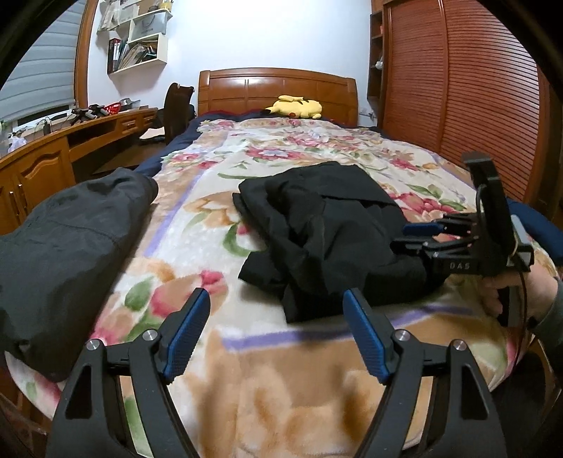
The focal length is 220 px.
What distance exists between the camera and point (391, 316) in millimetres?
175

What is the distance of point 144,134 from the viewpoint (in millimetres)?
1215

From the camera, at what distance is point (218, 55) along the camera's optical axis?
4.358 ft

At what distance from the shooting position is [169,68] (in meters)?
1.305

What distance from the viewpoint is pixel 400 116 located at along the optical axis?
1238 mm

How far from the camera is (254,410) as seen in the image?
10.7cm

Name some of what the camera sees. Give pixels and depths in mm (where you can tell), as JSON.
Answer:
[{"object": "black garment", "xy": [327, 229]}, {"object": "floral blanket", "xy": [197, 225], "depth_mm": 312}, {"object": "dark grey garment", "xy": [67, 240]}]

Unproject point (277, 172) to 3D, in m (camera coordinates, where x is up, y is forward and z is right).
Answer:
(0.162, 0.521, 0.003)

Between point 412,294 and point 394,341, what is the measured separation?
145 millimetres

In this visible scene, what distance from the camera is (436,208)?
1.456 ft

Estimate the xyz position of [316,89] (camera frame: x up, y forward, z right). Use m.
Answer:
(1.287, 1.544, 0.344)

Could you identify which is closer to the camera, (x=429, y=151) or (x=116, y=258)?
(x=116, y=258)

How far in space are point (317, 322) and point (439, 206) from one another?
516mm

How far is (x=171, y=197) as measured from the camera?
40.0cm

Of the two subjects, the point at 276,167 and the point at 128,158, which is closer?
the point at 276,167

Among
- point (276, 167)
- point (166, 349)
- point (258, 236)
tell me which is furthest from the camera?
point (276, 167)

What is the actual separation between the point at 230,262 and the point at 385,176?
0.568 m

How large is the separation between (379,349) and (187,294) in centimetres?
18.2
